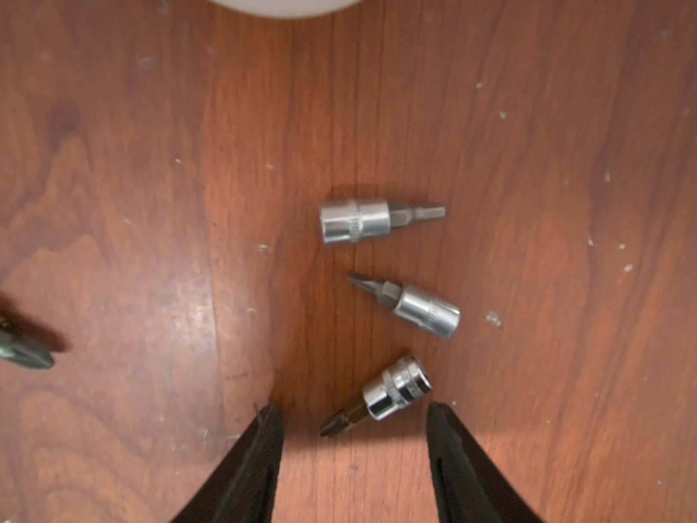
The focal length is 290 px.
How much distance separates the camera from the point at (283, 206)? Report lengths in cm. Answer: approximately 8.1 cm
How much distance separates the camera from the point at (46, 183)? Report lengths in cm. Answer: approximately 7.6 cm
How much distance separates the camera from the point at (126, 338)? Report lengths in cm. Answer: approximately 8.7 cm
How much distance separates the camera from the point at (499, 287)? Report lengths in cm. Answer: approximately 9.1 cm
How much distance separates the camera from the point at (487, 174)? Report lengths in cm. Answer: approximately 8.2 cm
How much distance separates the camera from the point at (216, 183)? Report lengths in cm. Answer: approximately 7.8 cm
